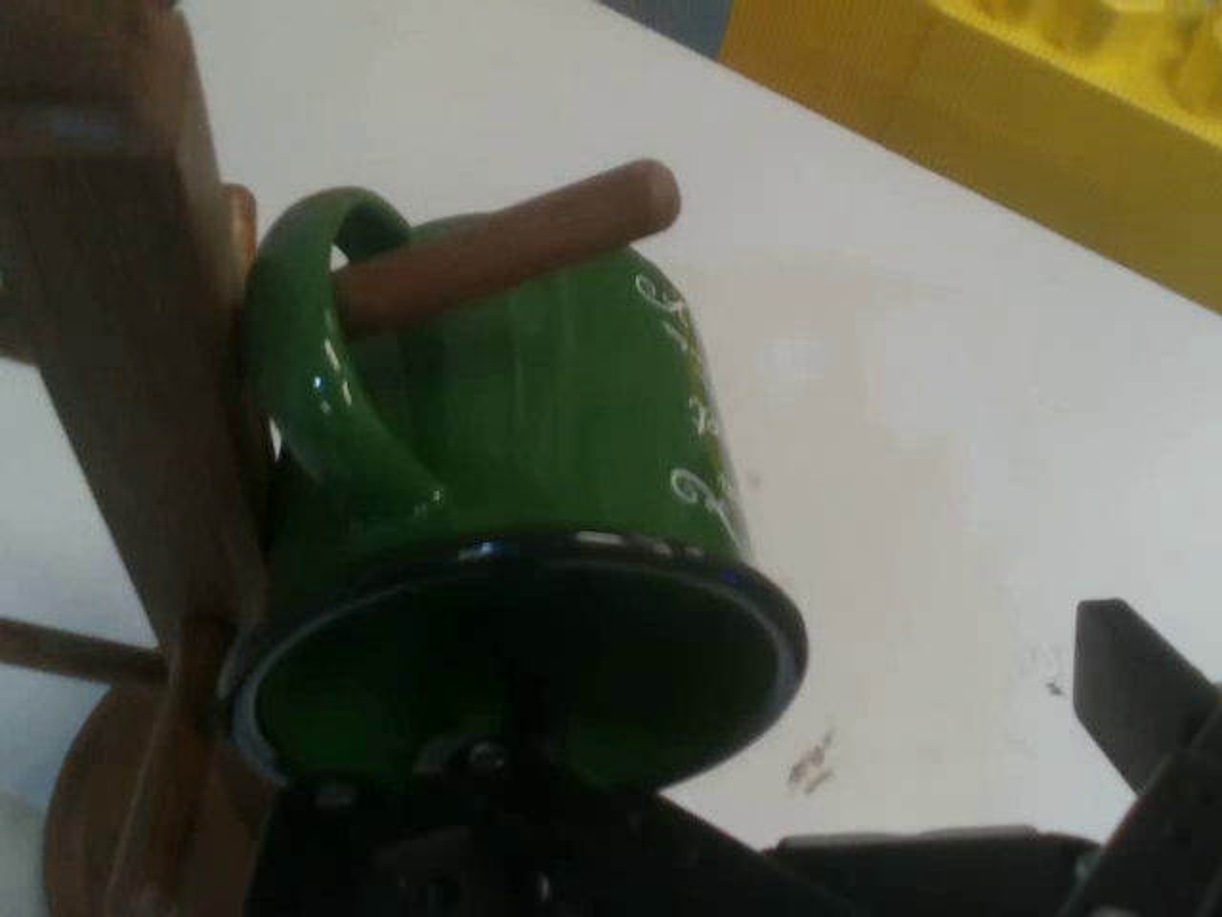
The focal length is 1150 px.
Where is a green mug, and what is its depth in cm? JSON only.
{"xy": [506, 539], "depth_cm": 15.1}
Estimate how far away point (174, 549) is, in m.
0.182
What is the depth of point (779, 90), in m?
0.992
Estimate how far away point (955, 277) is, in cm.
56.0
